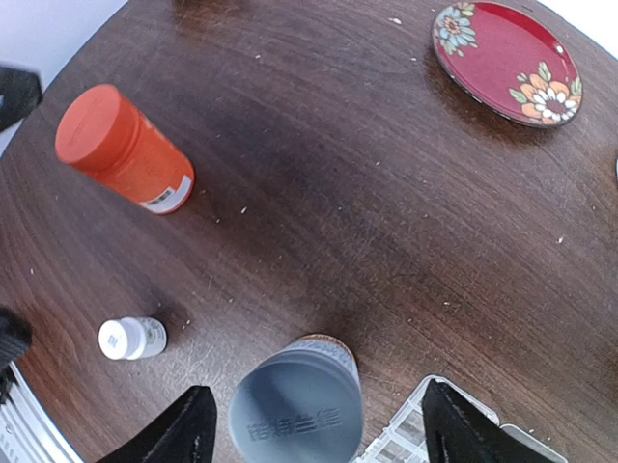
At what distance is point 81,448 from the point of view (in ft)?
0.666

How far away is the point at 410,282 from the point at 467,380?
0.275 ft

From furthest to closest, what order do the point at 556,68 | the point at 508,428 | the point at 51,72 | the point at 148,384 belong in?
the point at 51,72, the point at 556,68, the point at 148,384, the point at 508,428

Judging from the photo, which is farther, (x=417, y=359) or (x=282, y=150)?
(x=282, y=150)

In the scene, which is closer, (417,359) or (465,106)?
(417,359)

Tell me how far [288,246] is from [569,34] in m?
0.406

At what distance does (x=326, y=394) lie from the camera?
106mm

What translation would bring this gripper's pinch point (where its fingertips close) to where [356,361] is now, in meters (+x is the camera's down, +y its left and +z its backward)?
(0.035, -0.027, -0.116)

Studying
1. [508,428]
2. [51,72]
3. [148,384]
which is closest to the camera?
[508,428]

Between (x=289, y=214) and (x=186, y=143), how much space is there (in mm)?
114

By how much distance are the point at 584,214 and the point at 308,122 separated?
0.249 m

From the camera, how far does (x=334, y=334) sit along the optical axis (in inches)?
8.41

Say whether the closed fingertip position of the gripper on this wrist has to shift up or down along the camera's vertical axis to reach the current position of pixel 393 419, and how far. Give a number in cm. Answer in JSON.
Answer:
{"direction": "down", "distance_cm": 7.6}

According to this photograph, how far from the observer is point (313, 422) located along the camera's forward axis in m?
0.104

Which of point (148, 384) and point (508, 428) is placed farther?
point (148, 384)

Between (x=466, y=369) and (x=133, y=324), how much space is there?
0.757 feet

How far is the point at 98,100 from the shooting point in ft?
0.500

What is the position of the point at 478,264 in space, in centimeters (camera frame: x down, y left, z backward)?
(2.6, -11.8, -21.4)

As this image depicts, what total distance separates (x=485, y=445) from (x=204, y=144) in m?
0.269

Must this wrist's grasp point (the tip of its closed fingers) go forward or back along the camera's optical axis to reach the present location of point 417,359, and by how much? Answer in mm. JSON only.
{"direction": "forward", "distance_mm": 111}

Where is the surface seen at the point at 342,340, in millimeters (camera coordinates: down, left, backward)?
(76, -19, -212)

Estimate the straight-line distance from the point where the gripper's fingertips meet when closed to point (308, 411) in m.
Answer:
0.017

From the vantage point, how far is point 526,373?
0.190 meters

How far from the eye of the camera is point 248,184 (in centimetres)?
24.5

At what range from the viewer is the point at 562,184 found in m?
0.220

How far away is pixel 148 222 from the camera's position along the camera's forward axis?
0.247 metres

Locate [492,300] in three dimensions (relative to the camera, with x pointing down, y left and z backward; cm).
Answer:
(5.1, -12.8, -20.7)
